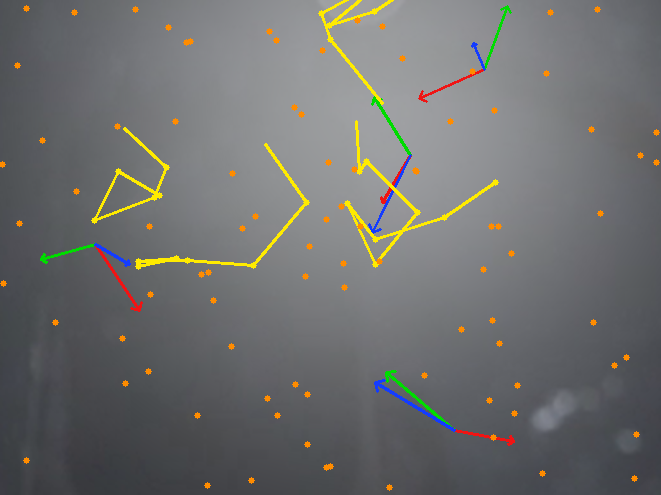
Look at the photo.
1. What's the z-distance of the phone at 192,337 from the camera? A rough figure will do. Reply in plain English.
In this image, the depth of the phone at 192,337 is roughly 8 centimeters.
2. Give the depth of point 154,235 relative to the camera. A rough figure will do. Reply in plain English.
As far as I can tell, point 154,235 is 8 centimeters from the camera.
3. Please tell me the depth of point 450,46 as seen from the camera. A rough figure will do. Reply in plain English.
The image puts point 450,46 at a depth of 8 centimeters.
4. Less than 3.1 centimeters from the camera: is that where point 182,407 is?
No
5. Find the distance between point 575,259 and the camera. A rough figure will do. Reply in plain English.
From the viewpoint of this photo, point 575,259 is 8 centimeters away.
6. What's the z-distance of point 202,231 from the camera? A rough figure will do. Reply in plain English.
Looking through the camera, point 202,231 is about 8 centimeters away.
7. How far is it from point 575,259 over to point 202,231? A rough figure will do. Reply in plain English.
The Euclidean distance from point 575,259 to point 202,231 measures 2 centimeters.
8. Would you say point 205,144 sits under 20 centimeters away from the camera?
Yes
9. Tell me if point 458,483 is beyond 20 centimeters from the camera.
No
